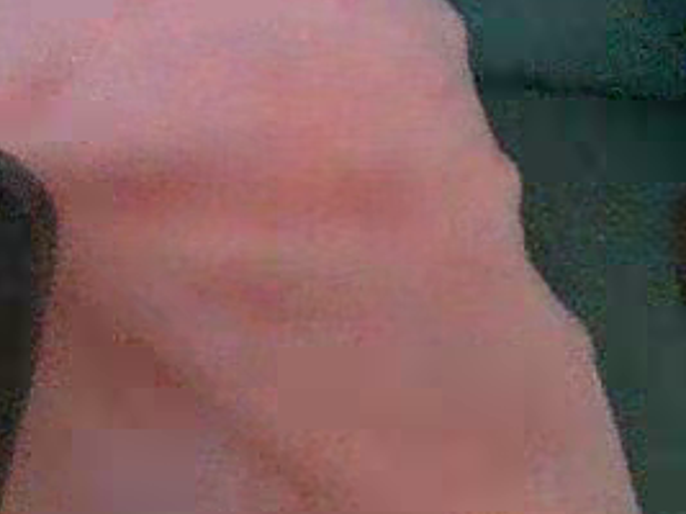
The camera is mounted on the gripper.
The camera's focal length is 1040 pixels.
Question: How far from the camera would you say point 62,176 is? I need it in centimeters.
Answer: About 11.3 centimeters

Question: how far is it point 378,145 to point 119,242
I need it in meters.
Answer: About 0.034 meters

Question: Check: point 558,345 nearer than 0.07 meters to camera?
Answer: No

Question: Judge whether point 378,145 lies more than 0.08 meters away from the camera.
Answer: Yes

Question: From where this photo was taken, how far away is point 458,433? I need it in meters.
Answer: About 0.118 meters

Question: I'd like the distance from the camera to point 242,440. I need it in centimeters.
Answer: About 11.0 centimeters

